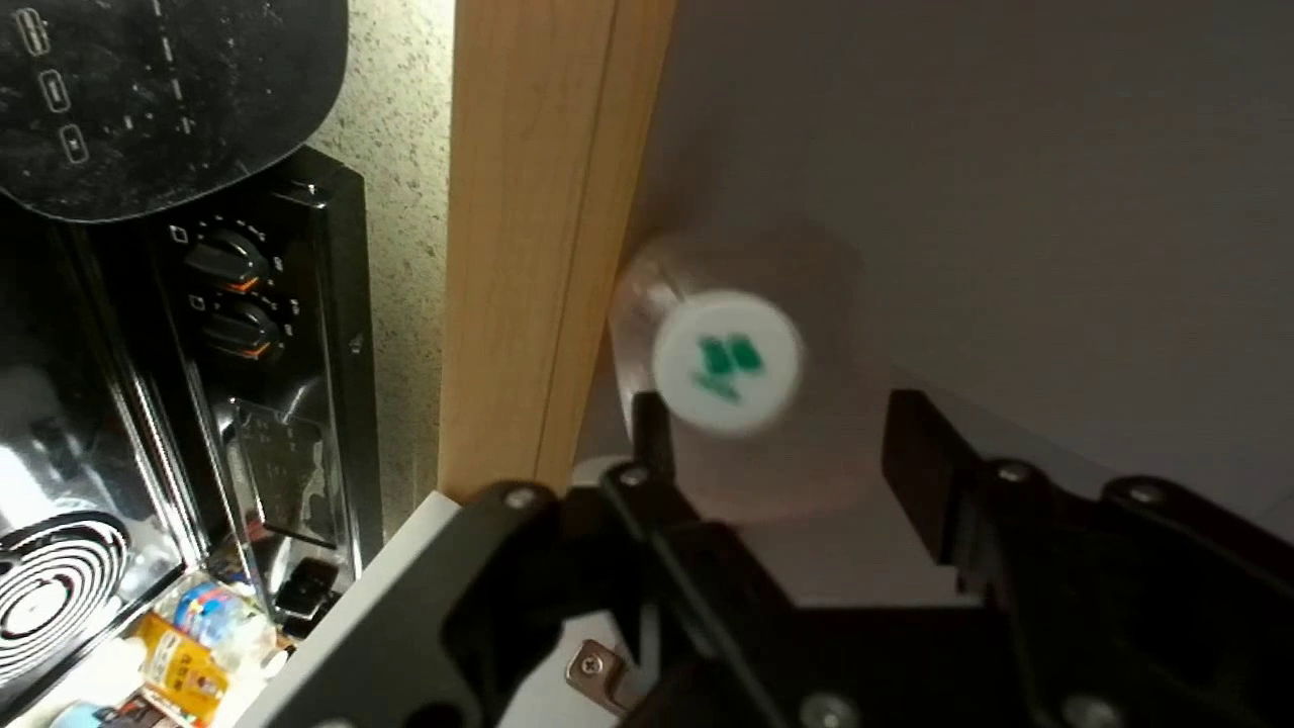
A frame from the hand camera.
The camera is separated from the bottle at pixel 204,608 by 115cm.
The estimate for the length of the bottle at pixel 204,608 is 18cm.
